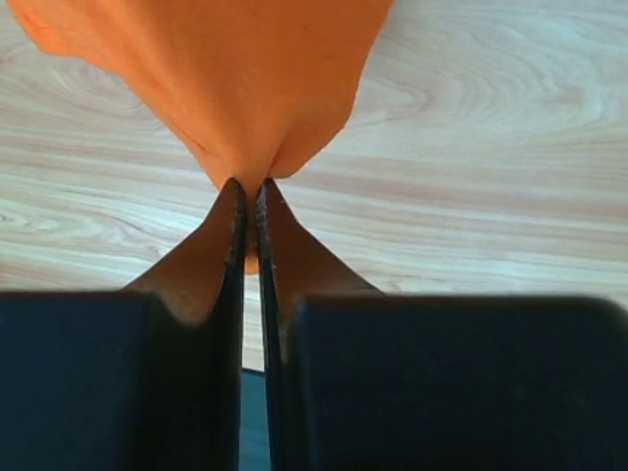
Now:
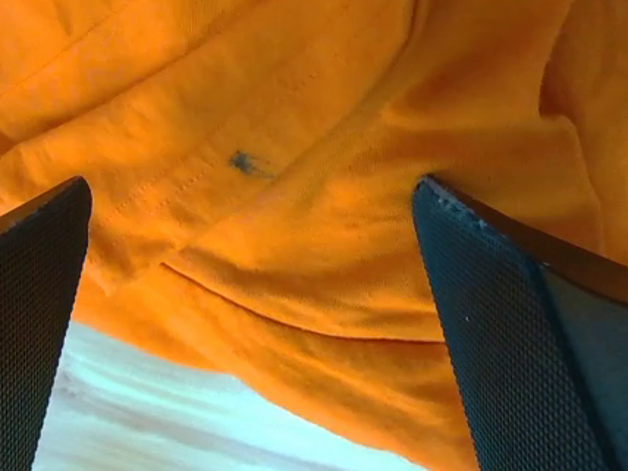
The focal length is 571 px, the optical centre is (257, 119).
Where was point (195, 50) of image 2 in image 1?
out of view
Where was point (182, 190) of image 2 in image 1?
out of view
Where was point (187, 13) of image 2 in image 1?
out of view
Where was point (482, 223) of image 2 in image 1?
on the gripper
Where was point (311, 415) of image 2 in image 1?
out of view
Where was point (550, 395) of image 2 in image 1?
on the gripper
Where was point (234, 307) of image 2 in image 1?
out of view
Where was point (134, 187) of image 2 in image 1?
out of view
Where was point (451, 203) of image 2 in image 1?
on the gripper
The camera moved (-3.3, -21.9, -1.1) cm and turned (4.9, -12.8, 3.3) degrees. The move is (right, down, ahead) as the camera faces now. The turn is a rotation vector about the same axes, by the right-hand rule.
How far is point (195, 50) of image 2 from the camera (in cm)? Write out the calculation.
Same point in image 1: out of view, so can't triangulate
Depth: about 15.0 cm
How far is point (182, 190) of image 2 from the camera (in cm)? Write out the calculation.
Same point in image 1: out of view, so can't triangulate
Depth: about 16.4 cm
